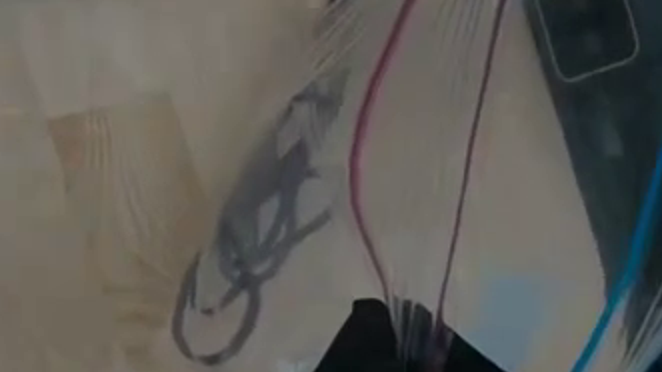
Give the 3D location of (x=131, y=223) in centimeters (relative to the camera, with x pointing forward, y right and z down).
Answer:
(22.5, -6.9, 1.3)

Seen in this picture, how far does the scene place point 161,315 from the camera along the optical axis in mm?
225

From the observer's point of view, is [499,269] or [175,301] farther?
[499,269]

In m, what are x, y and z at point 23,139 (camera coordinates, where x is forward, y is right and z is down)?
(0.216, -0.102, -0.015)

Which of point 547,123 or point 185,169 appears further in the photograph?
point 547,123

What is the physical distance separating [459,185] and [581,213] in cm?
6.5

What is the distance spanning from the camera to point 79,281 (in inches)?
8.57

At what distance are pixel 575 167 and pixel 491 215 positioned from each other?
0.050 m

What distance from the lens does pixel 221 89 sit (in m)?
0.240

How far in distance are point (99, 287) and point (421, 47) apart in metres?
0.156

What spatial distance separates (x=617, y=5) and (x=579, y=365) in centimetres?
15.2

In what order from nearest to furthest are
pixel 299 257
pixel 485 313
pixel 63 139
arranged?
pixel 63 139
pixel 299 257
pixel 485 313

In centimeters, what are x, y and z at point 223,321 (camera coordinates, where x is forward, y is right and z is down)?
(23.2, -3.9, 4.9)

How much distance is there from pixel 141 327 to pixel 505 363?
0.149 m

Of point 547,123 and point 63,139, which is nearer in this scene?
point 63,139

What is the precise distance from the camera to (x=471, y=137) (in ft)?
0.887

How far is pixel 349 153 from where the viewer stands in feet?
0.832

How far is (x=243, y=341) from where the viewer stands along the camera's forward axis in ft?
0.765

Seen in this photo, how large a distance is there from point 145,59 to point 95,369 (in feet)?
0.356

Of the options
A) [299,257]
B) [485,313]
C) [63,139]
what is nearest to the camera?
[63,139]

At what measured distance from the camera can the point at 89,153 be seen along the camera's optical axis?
223 mm

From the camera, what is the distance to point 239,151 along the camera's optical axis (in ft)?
0.788

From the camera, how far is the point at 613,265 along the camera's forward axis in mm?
292
